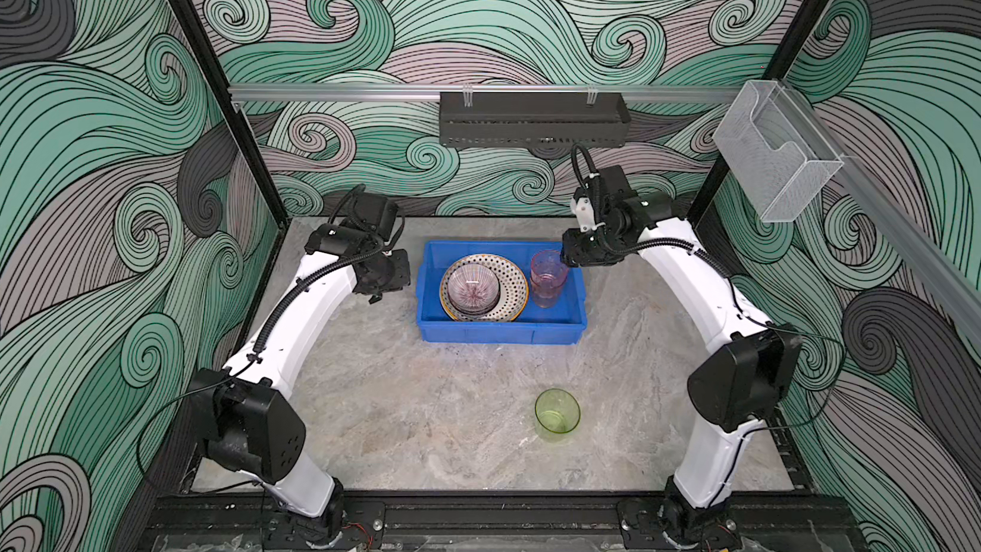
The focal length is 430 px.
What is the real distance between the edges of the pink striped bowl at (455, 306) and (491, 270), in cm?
11.3
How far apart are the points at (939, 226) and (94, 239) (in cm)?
124.4
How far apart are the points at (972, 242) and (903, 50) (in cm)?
31.7
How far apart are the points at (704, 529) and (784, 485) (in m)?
0.242
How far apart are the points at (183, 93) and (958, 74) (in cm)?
127.3
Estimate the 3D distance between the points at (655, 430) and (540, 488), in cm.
26.0
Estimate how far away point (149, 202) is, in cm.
76.4
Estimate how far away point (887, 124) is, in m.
0.698
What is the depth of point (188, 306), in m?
0.873
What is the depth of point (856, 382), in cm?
76.1
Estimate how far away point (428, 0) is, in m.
0.845
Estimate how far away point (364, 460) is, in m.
0.824
